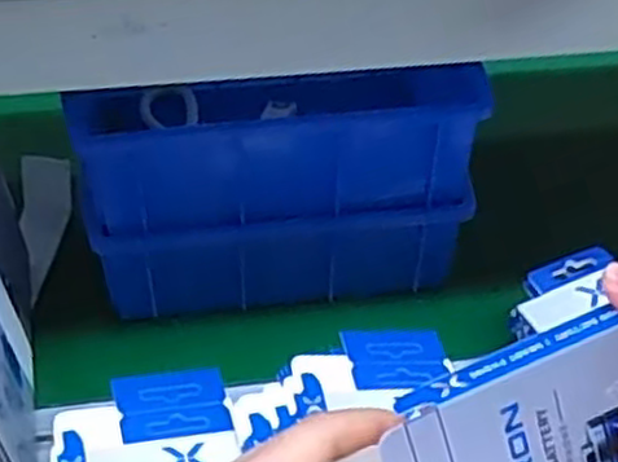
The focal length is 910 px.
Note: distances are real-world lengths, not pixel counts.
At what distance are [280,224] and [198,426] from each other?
0.12 metres

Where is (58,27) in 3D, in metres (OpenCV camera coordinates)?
(-0.085, -0.069, 0.313)

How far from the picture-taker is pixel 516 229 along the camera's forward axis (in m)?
0.96

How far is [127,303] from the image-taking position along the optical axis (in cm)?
47.7

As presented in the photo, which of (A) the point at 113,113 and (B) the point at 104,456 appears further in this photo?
(A) the point at 113,113

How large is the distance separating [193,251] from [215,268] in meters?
0.02

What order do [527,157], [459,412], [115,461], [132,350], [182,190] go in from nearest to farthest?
[459,412]
[115,461]
[182,190]
[132,350]
[527,157]

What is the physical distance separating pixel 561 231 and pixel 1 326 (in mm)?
670

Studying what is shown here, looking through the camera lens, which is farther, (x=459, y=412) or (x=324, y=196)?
(x=324, y=196)

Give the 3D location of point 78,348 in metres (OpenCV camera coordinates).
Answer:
(-0.122, 0.063, 0.482)

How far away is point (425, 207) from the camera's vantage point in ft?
1.53

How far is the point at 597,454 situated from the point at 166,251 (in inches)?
9.53

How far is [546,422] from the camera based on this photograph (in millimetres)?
279

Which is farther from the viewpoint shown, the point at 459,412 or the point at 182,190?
the point at 182,190

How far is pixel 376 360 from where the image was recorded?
0.41 metres

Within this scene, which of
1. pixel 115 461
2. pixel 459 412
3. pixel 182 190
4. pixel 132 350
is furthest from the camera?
pixel 132 350

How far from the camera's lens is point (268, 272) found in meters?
0.48

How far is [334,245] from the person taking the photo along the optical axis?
47.6 centimetres

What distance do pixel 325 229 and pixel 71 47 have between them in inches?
7.36

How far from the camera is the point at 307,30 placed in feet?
1.12

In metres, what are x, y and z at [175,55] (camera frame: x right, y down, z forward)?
(-0.048, -0.063, 0.331)

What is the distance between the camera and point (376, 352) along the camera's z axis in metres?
0.42

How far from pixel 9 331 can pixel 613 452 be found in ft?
0.91
